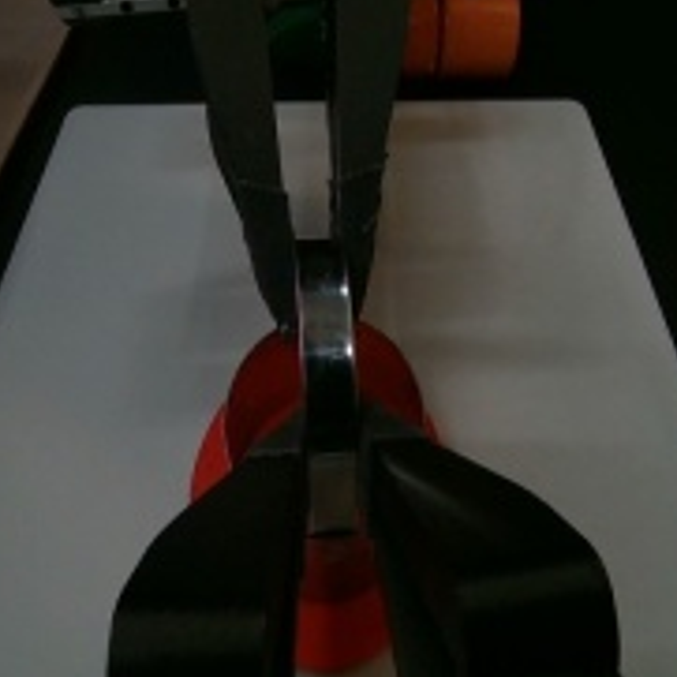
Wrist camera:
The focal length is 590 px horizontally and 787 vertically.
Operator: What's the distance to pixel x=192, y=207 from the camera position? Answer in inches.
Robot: Approximately 10.0 in.
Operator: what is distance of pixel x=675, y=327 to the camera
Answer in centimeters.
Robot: Approximately 22.3 cm.
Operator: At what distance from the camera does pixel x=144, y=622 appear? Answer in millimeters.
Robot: Approximately 71 mm.
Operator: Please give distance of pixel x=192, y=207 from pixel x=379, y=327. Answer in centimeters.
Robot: Approximately 9.5 cm.
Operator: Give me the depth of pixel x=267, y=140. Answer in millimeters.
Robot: Approximately 156 mm.
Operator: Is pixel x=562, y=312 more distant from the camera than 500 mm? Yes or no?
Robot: No.
